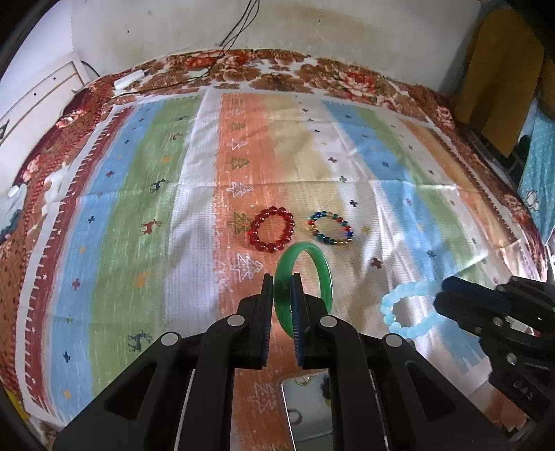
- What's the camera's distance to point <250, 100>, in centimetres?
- Somewhere near 53.2cm.
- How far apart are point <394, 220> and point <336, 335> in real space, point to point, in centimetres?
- My estimate is 34.3cm.
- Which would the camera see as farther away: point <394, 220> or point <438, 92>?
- The more distant is point <438, 92>.
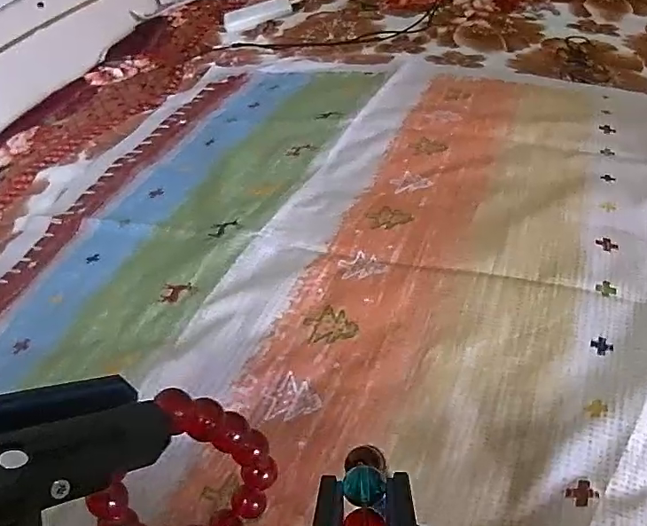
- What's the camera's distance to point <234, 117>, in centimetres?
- Somewhere near 72.7cm.
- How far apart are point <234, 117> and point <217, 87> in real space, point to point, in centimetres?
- My estimate is 15.2cm.
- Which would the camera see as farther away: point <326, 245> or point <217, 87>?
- The more distant is point <217, 87>.
